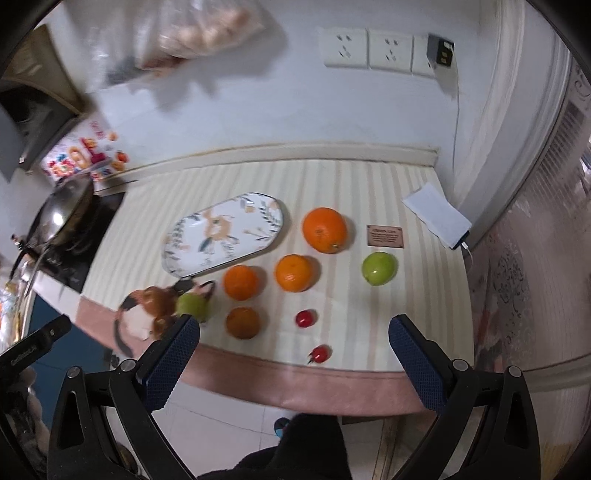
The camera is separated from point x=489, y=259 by 45.3 centimetres.
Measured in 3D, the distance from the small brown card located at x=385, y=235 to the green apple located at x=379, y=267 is 10.4 centimetres.
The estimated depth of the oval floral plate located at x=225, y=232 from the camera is 47.4 centimetres.
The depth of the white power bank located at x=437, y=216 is 40.9 centimetres.
